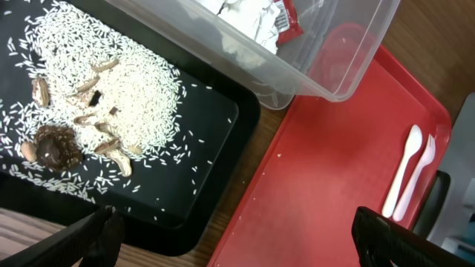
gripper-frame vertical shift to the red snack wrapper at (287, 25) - up: 6.3 centimeters
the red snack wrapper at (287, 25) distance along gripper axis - 24.1 centimeters
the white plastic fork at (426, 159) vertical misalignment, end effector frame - down: 14.2 centimeters
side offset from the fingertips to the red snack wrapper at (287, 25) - right: 5.8 centimeters
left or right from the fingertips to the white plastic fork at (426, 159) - right
